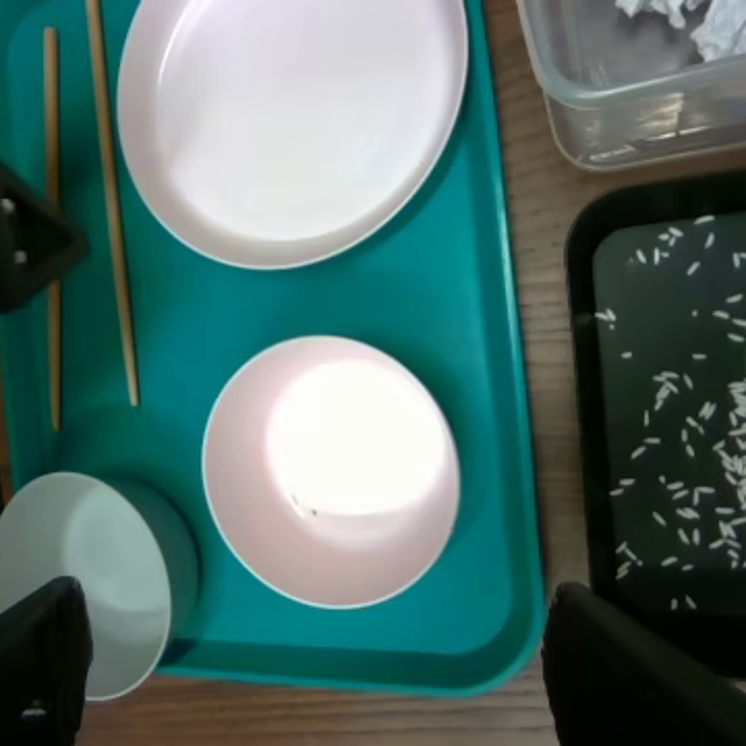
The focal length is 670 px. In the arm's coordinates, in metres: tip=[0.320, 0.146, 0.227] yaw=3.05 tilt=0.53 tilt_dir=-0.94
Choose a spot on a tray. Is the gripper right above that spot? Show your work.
Tray: at (413, 293)
Where the gripper would land: (495, 428)
Offset right in the image ~ -0.040 m
Offset up in the image ~ 0.063 m
Image right, in the arm's axes = (cos(yaw), sin(yaw)) = (cos(3.05), sin(3.05)) = (-0.996, 0.091)
Image up, in the arm's axes = (-sin(yaw), cos(yaw)) = (-0.091, -0.996)
Move = offset right * image right + offset up * image up = -0.040 * (-0.996, 0.091) + 0.063 * (-0.091, -0.996) = (0.034, -0.066) m
Target = tip + move = (0.320, 0.146) + (0.034, -0.066) = (0.354, 0.080) m
Distance to move = sqrt(0.034**2 + (-0.066)**2) = 0.074 m
Lined up (within 0.02 m)? 0.074 >= 0.02, so no
